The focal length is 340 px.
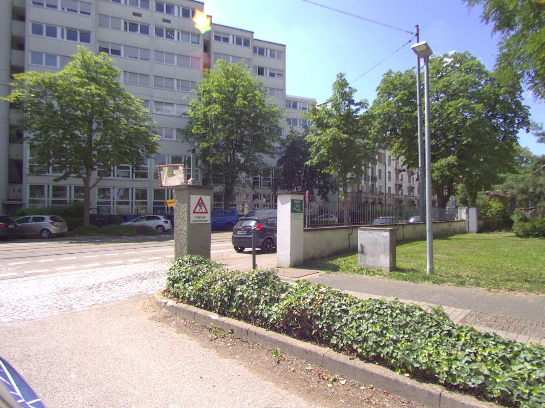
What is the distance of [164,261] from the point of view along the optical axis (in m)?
11.2

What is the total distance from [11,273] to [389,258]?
387 inches

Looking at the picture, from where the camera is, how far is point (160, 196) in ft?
138

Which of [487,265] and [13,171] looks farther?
[13,171]

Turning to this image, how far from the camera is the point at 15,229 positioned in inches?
814

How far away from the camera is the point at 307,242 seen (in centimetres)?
908

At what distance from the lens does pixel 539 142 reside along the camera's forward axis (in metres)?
17.2

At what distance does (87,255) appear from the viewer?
42.2 feet

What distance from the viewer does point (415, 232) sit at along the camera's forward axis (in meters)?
15.2

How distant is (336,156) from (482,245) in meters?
8.60

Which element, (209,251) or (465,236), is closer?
(209,251)

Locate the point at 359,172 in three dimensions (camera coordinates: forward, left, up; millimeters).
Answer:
(19132, -4940, 1757)

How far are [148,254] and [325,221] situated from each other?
716 cm

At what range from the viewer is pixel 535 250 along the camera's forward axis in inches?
443

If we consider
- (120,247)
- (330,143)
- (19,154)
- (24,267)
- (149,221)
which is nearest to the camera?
(24,267)

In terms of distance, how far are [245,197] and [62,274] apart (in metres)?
38.9

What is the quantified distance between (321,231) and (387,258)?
98.7 inches

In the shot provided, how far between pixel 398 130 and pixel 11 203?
3779cm

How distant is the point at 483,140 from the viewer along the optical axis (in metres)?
25.3

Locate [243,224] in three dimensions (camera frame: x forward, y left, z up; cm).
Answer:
(1405, 120, -84)

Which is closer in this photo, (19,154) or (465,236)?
(465,236)

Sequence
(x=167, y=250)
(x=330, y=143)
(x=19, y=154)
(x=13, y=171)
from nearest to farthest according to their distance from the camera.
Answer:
1. (x=167, y=250)
2. (x=330, y=143)
3. (x=19, y=154)
4. (x=13, y=171)

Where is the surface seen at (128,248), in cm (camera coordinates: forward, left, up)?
(1531, 644, -193)
